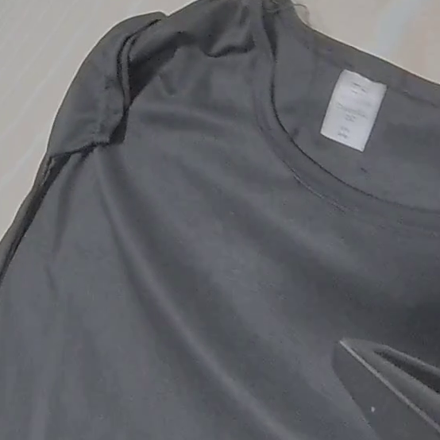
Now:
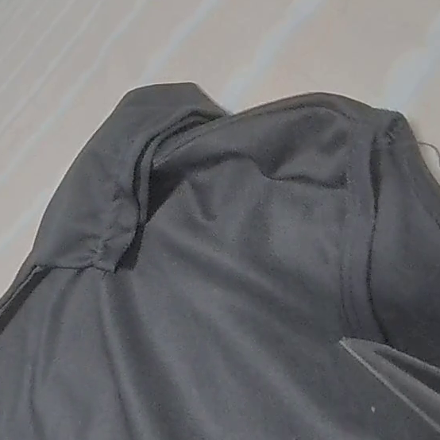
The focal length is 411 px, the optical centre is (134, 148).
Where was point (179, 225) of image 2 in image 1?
[152, 100]
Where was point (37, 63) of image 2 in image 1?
[43, 28]
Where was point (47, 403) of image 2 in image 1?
[60, 260]
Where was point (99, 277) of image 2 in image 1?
[97, 154]
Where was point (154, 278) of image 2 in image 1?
[136, 140]
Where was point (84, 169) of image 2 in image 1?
[83, 74]
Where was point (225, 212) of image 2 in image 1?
[182, 85]
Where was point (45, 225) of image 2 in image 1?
[55, 126]
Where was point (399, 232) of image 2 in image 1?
[287, 63]
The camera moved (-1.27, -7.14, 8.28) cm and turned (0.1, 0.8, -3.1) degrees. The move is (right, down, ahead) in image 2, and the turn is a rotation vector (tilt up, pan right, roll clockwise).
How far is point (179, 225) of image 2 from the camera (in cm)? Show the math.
In image 1: (152, 100)
Lens distortion: small
Corrected for the turn = (152, 100) rotated by (-0.1, -0.8, 3.1) degrees = (149, 102)
Disparity in y = 102 − 225 = -123 px
Pixels from centre = 102 − 148 = -46 px
Depth = (focal length × move down − pixels from centre × move ahead) / disparity = (411 × (-7.14) − (-46) × 8.28) / (-123) = (-2934.54 − (-380.88)) / (-123) = -2553.66 / (-123) = 20.8 cm
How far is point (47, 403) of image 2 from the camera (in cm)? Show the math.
In image 1: (60, 260)
Lens distortion: too large to triangulate
Estimated depth ≈ 22.2 cm
